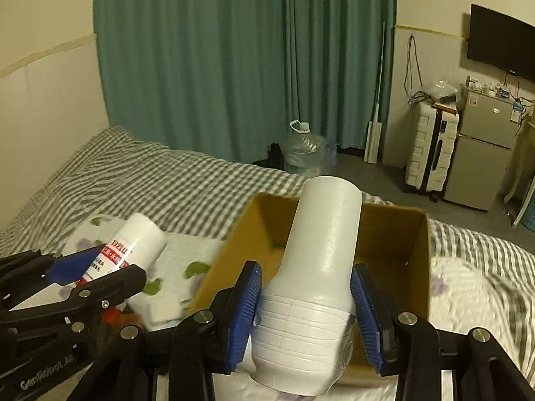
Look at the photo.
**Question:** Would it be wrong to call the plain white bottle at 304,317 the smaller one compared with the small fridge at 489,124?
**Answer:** no

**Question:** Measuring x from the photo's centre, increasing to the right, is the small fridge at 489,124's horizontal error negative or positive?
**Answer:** positive

